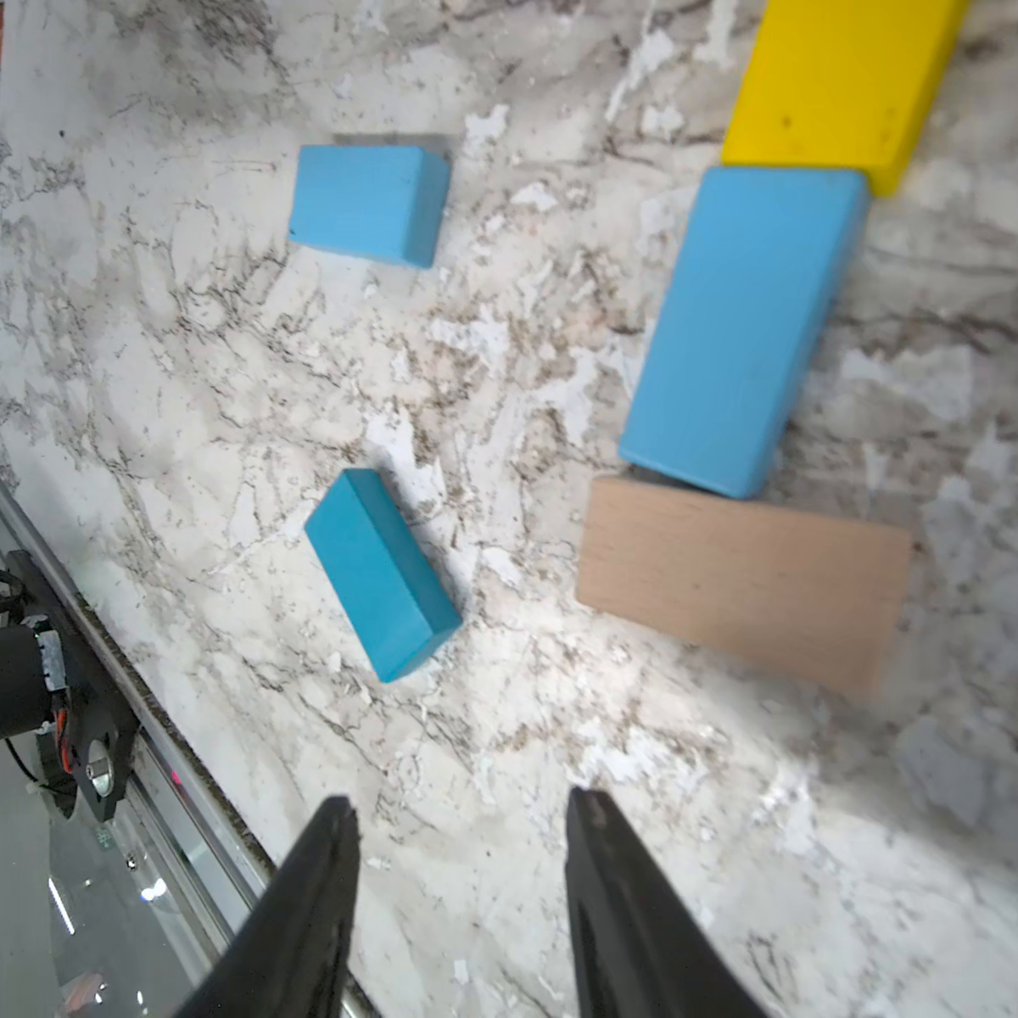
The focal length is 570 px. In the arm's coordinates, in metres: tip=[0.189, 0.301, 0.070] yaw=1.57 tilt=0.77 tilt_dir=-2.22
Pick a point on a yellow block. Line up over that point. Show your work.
Yellow block: pixel (849, 61)
Spot straight below the gripper: (611, 711)
Error right in the image ≈ 0.049 m
Error up in the image ≈ 0.124 m
Image right, in the arm's axes = (cos(yaw), sin(yaw)) = (cos(1.57), sin(1.57)) = (0.001, 1.000)
Image up, in the arm's axes = (-sin(yaw), cos(yaw)) = (-1.000, 0.001)
Move = error right * image right + error up * image up = 0.049 * (0.001, 1.000) + 0.124 * (-1.000, 0.001) = (-0.124, 0.049) m
New position = tip + move = (0.189, 0.301) + (-0.124, 0.049) = (0.065, 0.350) m
Distance to move = sqrt((-0.124)^2 + 0.049^2) = 0.133 m
Lined up already (within 0.02 m)? 0.133 >= 0.02, so no
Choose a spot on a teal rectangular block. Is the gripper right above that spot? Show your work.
Teal rectangular block: pixel (386, 584)
Spot straight below the gripper: (611, 711)
Error right in the image ≈ -0.067 m
Error up in the image ≈ 0.026 m
Image right, in the arm's axes = (cos(yaw), sin(yaw)) = (cos(1.57), sin(1.57)) = (0.001, 1.000)
Image up, in the arm's axes = (-sin(yaw), cos(yaw)) = (-1.000, 0.001)
Move = error right * image right + error up * image up = -0.067 * (0.001, 1.000) + 0.026 * (-1.000, 0.001) = (-0.026, -0.067) m
New position = tip + move = (0.189, 0.301) + (-0.026, -0.067) = (0.163, 0.234) m
Distance to move = sqrt((-0.026)^2 + (-0.067)^2) = 0.072 m
Lined up (within 0.02 m)? 0.072 >= 0.02, so no
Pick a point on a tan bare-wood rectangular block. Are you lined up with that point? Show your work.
Tan bare-wood rectangular block: pixel (776, 584)
Spot straight below the gripper: (611, 711)
Error right in the image ≈ 0.039 m
Error up in the image ≈ 0.037 m
Image right, in the arm's axes = (cos(yaw), sin(yaw)) = (cos(1.57), sin(1.57)) = (0.001, 1.000)
Image up, in the arm's axes = (-sin(yaw), cos(yaw)) = (-1.000, 0.001)
Move = error right * image right + error up * image up = 0.039 * (0.001, 1.000) + 0.037 * (-1.000, 0.001) = (-0.037, 0.039) m
New position = tip + move = (0.189, 0.301) + (-0.037, 0.039) = (0.152, 0.340) m
Distance to move = sqrt((-0.037)^2 + 0.039^2) = 0.054 m
Lined up (within 0.02 m)? 0.054 >= 0.02, so no
